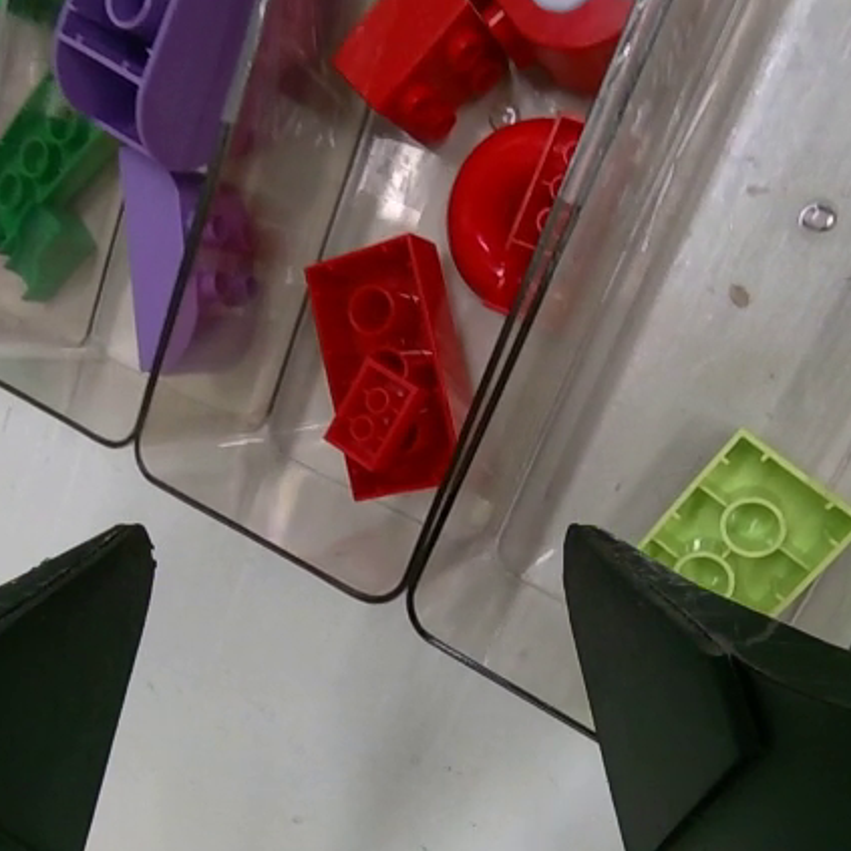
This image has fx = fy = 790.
Tell me which way, left or right, the TCP should go for the green brick at (753,530). Reply in plain English.
Answer: To bring the tool in line with the green brick at (753,530), nudge it right.
Depth to the green brick at (753,530), please. Reply in plain English.
Answer: In camera coordinates, the green brick at (753,530) has a depth of 18 cm.
